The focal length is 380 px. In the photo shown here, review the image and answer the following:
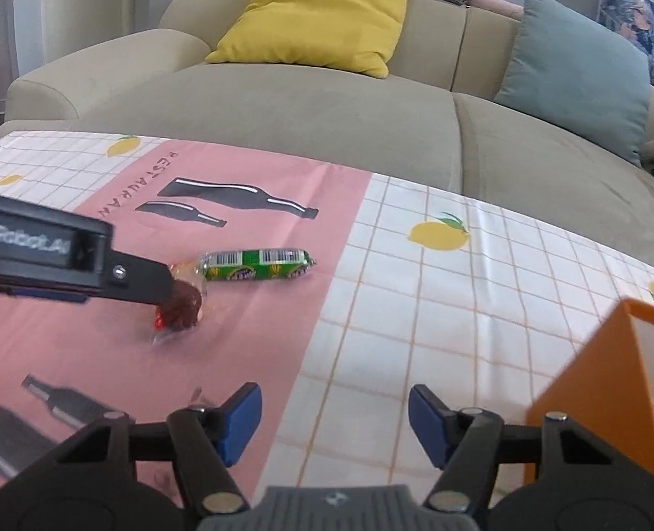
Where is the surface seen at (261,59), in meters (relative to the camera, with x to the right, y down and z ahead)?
(-0.157, -0.495, 0.819)

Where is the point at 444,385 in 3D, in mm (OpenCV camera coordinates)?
(79, 80, 242)

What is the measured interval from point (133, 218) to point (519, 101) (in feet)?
3.025

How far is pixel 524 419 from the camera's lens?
0.224 meters

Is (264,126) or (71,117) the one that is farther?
(71,117)

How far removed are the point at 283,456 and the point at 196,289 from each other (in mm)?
123

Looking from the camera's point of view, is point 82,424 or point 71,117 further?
point 71,117

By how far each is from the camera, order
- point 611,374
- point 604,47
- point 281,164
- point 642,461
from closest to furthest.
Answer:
point 642,461, point 611,374, point 281,164, point 604,47

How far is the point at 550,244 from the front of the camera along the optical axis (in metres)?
0.400

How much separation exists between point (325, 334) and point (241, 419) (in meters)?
0.163

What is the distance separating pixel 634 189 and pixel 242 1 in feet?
3.845

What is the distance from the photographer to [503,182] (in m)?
0.512

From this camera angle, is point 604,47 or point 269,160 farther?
point 604,47

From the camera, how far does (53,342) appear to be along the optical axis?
0.747 feet

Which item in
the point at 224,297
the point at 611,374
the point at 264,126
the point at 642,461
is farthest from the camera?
the point at 264,126

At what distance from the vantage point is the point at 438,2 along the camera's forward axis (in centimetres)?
90.0

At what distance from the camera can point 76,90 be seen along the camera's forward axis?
644mm

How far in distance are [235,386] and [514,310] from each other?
237 mm

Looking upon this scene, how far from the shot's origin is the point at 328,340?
0.861ft

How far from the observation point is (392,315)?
0.940ft

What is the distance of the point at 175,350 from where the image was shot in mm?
240

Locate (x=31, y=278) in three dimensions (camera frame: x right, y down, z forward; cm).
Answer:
(-9.2, 0.2, 9.4)

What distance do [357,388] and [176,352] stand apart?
0.122m
